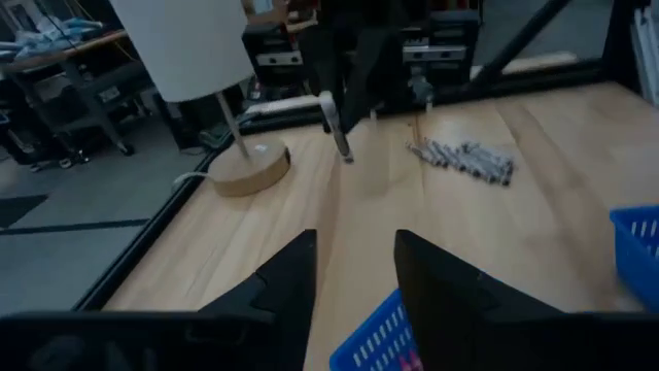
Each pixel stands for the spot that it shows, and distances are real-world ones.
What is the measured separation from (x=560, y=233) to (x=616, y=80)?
1.329ft

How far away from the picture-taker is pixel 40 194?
3.010 metres

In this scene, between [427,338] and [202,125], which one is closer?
[427,338]

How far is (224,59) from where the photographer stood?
441 mm

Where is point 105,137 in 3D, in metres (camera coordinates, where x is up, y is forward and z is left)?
(0.550, 3.571, 2.441)

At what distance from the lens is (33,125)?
3197 mm

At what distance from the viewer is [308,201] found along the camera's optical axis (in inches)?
19.05

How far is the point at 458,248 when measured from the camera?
350mm

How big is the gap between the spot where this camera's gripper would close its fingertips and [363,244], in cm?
28.3

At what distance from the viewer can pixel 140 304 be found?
0.390 m

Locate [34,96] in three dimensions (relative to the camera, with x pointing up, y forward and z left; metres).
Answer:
(0.850, 3.048, 2.742)

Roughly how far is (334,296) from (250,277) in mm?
281

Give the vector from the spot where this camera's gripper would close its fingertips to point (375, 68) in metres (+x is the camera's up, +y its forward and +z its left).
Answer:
(0.104, 0.126, -0.021)

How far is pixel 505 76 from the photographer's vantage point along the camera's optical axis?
637 mm

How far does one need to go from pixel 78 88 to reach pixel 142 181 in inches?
45.02

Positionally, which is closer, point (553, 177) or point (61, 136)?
point (553, 177)

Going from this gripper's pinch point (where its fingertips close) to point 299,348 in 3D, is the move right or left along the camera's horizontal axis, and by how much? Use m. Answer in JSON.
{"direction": "left", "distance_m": 0.017}

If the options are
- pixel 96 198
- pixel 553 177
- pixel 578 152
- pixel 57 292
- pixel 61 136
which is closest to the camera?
pixel 553 177

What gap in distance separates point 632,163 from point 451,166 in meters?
0.205

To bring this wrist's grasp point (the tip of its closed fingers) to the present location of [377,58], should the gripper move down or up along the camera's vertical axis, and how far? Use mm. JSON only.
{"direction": "up", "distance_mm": 109}

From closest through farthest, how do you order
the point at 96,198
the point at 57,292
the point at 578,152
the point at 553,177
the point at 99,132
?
the point at 553,177, the point at 578,152, the point at 57,292, the point at 96,198, the point at 99,132

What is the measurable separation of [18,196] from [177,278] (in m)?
3.825

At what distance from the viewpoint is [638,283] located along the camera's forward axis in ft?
0.845

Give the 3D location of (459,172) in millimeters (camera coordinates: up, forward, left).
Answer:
(22, 456, -175)

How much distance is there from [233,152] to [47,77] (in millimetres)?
3808

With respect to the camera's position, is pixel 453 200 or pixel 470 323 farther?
pixel 453 200

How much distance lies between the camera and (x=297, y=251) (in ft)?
0.282
